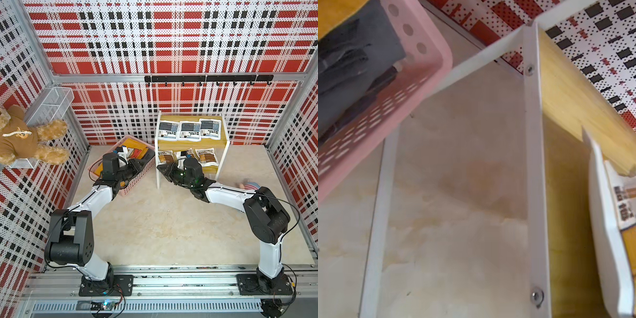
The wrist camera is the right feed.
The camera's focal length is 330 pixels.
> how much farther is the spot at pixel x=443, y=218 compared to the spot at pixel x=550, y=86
That's about 0.122 metres.
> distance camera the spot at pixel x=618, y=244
Around 0.171 metres.
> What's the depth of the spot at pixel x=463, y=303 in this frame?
Looks like 0.320 metres.
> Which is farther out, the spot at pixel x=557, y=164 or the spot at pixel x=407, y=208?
The spot at pixel x=407, y=208 lies farther out.
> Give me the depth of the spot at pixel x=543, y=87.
Maybe 0.202 metres.
